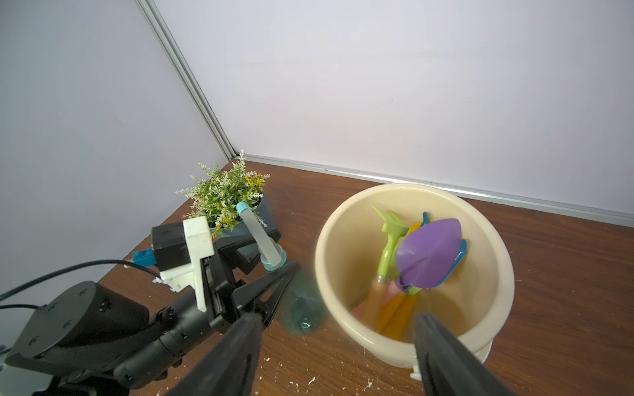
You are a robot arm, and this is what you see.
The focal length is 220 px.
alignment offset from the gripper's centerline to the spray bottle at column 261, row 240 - 9 cm left, 8 cm down
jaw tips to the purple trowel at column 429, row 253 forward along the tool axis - 18 cm
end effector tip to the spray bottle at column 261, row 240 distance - 20 cm
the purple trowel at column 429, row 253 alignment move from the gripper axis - 14 cm right, 11 cm down
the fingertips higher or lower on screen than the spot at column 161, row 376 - higher
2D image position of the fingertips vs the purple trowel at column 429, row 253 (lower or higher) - lower
